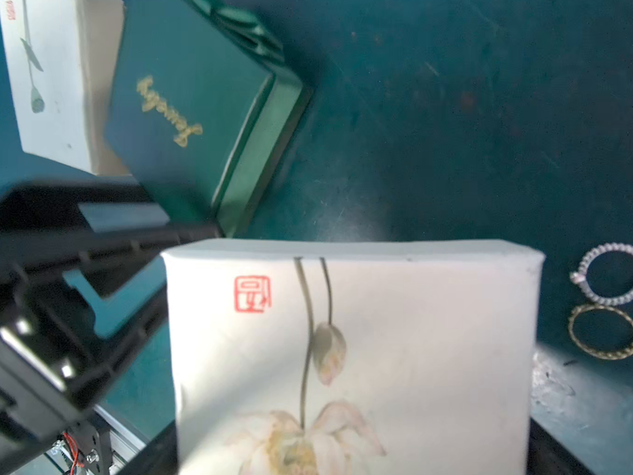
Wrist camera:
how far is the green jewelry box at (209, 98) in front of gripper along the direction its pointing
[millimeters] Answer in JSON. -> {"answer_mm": 78}
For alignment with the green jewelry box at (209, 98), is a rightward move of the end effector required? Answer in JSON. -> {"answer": false}
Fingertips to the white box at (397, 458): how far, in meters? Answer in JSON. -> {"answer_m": 0.027}
